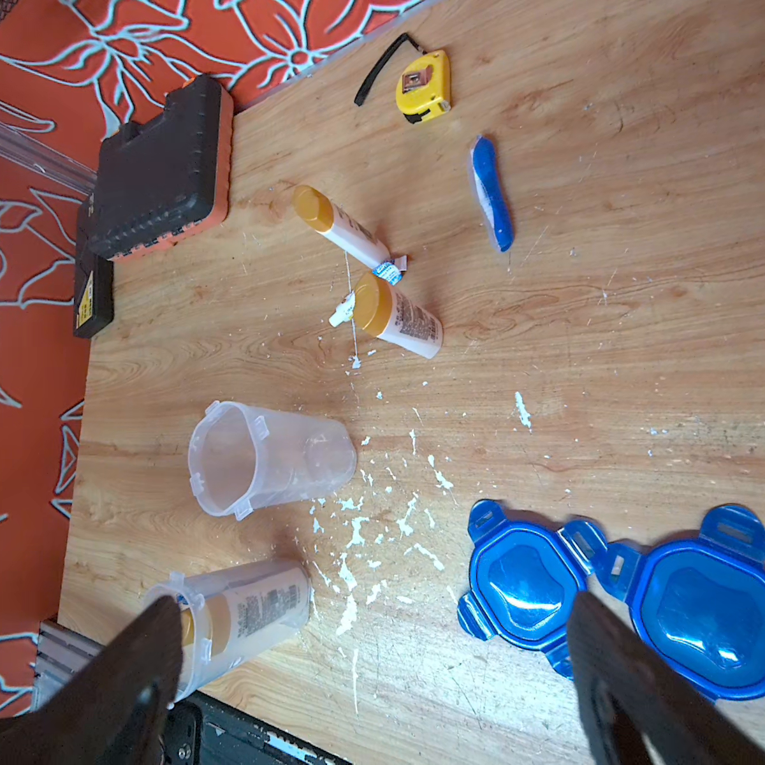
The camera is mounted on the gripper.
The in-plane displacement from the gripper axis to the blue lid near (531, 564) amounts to 116 millimeters right and 177 millimeters down.
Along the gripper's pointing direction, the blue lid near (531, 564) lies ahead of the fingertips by 168 millimeters.
